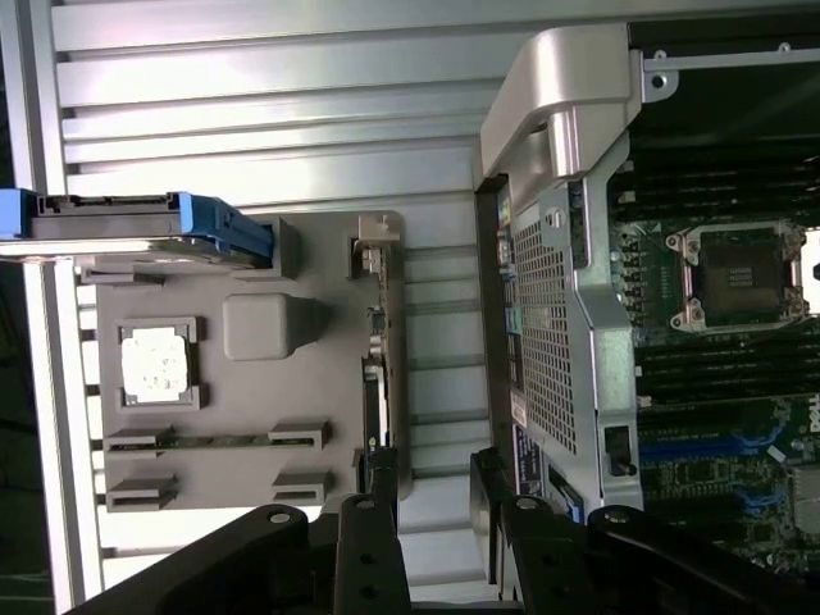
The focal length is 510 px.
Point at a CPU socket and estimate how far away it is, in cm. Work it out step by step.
Pixel: (738, 268)
Edge pixels: (682, 281), (799, 273)
Span in pixels = √((799 - 682)² + (281 - 273)²) = 117 px
Physical span ≈ 8.1 cm
Distance = focal length · physical span / span in pixels = 510 · 8.1 / 117 = 35.3 cm
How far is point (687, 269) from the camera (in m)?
0.344
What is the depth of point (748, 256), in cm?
34.5
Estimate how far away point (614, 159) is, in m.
0.210
